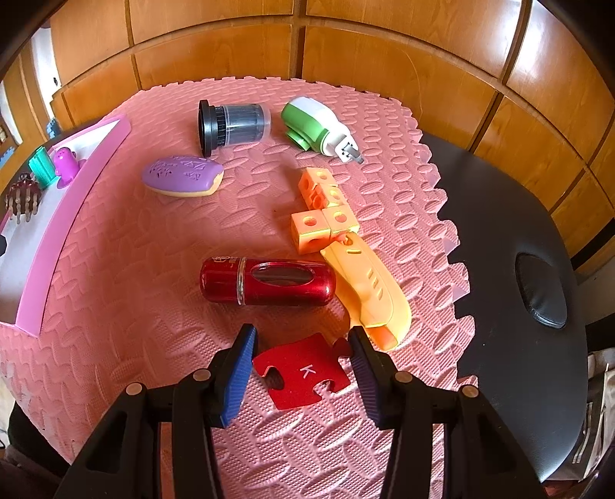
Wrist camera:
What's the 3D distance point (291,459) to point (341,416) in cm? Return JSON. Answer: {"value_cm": 3.6}
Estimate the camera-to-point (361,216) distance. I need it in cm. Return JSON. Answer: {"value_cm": 17.5}
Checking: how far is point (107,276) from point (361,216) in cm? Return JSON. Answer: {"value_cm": 20.0}
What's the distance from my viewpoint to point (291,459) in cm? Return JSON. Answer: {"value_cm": 9.3}
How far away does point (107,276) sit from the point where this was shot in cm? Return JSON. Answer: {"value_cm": 13.1}
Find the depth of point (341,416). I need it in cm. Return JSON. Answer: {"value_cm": 10.7}
